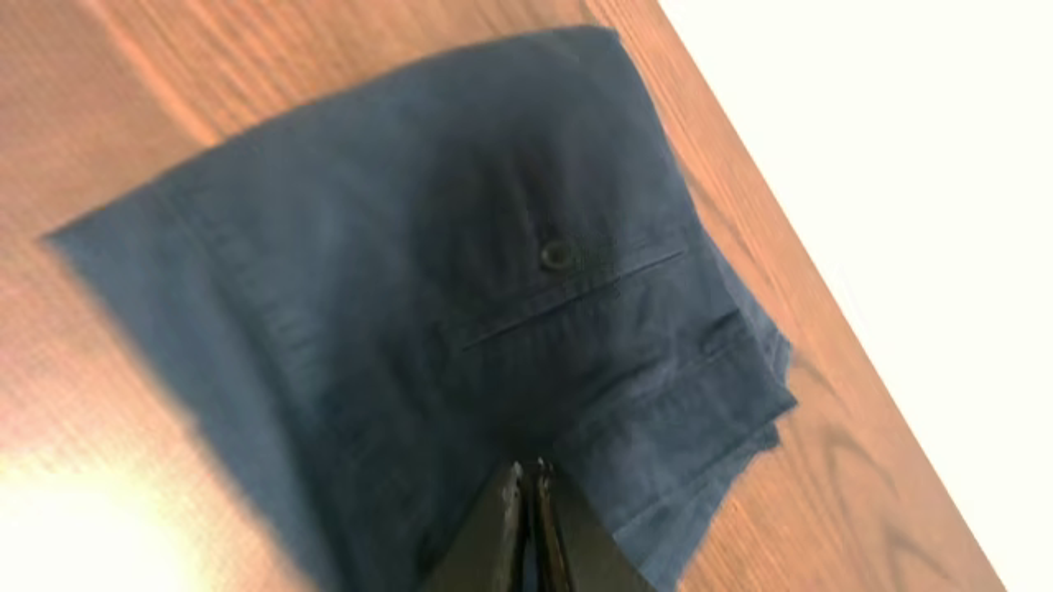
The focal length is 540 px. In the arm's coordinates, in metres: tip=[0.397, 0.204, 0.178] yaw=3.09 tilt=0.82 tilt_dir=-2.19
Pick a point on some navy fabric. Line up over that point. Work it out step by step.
Navy fabric: pixel (346, 280)
Spot straight below the gripper: (350, 441)
Gap right in the image ≈ -0.009 m
Gap up in the image ≈ 0.065 m
Image right, in the arm's axes = (cos(yaw), sin(yaw)) = (cos(3.09), sin(3.09)) = (-0.999, 0.052)
Image up, in the arm's axes = (-sin(yaw), cos(yaw)) = (-0.052, -0.999)
Move = gap right × image right + gap up × image up = -0.009 × (-0.999, 0.052) + 0.065 × (-0.052, -0.999) = (0.006, -0.065) m
New position = tip + move = (0.397, 0.204) + (0.006, -0.065) = (0.403, 0.139) m
Length of the move = √(0.006² + (-0.065)²) = 0.065 m
Lined up before moving (within 0.02 m)? 0.065 ≥ 0.02, so no
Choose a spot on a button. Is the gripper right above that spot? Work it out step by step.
Button: pixel (556, 254)
Spot straight below the gripper: (350, 441)
Gap right in the image ≈ 0.077 m
Gap up in the image ≈ 0.083 m
Image right, in the arm's axes = (cos(yaw), sin(yaw)) = (cos(3.09), sin(3.09)) = (-0.999, 0.052)
Image up, in the arm's axes = (-sin(yaw), cos(yaw)) = (-0.052, -0.999)
Move = gap right × image right + gap up × image up = 0.077 × (-0.999, 0.052) + 0.083 × (-0.052, -0.999) = (-0.081, -0.079) m
New position = tip + move = (0.397, 0.204) + (-0.081, -0.079) = (0.316, 0.125) m
Length of the move = √((-0.081)² + (-0.079)²) = 0.113 m
Lined up (within 0.02 m)? 0.113 ≥ 0.02, so no
